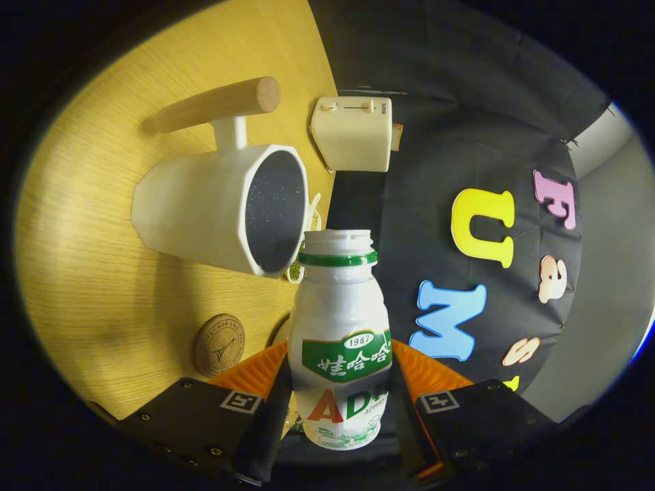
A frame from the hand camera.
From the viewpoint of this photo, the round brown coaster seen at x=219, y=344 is 20.1 centimeters away.
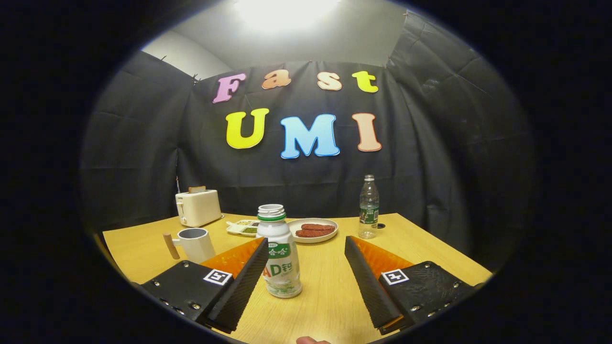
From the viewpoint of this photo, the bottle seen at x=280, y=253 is 17.8 centimeters away.
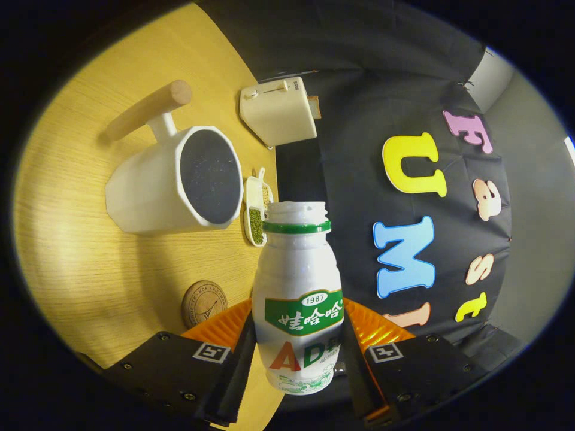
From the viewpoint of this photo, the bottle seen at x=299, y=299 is 8.7 centimeters away.
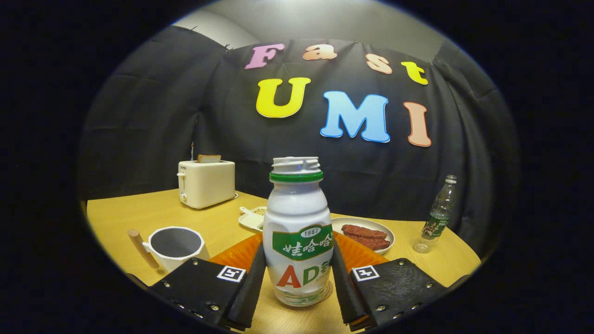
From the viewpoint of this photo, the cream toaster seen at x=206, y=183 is 42.6 centimeters away.
